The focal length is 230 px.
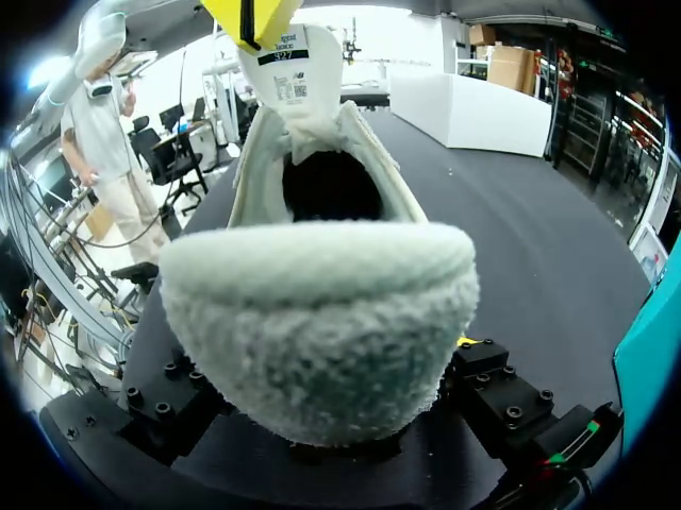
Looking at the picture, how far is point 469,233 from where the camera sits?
18.1 centimetres

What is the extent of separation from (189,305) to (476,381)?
8.8 cm

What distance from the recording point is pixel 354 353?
0.130 feet

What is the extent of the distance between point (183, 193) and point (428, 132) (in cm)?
256.5

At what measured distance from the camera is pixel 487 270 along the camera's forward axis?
149mm

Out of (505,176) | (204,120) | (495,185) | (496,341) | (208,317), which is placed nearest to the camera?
(208,317)

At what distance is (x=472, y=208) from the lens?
208 millimetres

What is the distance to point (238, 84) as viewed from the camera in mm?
3092

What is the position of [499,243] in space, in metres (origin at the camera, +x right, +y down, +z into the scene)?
(0.144, -0.005, 0.168)

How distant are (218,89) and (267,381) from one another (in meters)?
2.184

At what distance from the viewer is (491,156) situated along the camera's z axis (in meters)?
0.328

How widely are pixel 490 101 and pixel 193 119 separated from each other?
2.261 meters

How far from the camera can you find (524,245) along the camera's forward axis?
0.163 meters

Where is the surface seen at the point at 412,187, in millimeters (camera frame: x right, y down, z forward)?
(82, -72, 244)

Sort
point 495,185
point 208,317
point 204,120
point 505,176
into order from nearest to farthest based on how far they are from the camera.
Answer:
point 208,317 → point 495,185 → point 505,176 → point 204,120

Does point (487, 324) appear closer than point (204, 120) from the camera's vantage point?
Yes

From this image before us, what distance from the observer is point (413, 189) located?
239 mm

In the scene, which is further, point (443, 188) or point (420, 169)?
point (420, 169)

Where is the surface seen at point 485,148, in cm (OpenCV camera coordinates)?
(28.8, -20.2, 34.7)

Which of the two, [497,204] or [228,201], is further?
[228,201]

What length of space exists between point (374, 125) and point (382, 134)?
87mm

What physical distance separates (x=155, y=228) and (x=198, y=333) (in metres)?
1.503

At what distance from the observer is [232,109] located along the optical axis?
1627 millimetres
